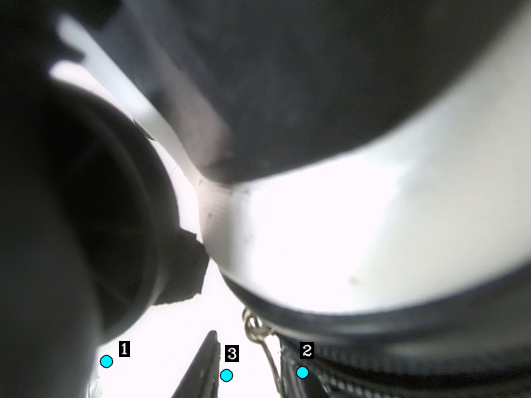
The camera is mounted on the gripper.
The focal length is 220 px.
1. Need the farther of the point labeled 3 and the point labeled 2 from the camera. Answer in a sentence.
Between the point labeled 3 and the point labeled 2, the more distant from the lens is the point labeled 3.
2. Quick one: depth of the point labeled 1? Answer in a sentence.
From the look of it, the point labeled 1 is 33.8 centimeters from the camera.
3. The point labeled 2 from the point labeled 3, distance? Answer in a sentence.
The segment joining the point labeled 2 and the point labeled 3 has a length of 17.1 centimeters.
